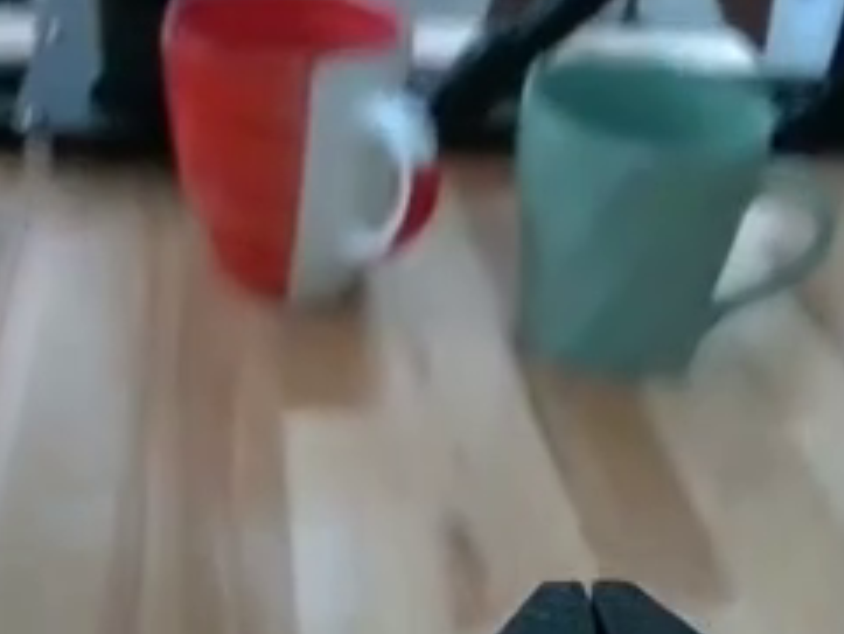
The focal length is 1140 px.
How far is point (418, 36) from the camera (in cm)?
65.5
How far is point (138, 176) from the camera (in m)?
0.519
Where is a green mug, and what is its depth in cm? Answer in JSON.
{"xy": [646, 148], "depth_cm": 37.0}
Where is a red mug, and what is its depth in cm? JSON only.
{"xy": [295, 113], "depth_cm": 38.4}
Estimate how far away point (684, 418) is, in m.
0.415
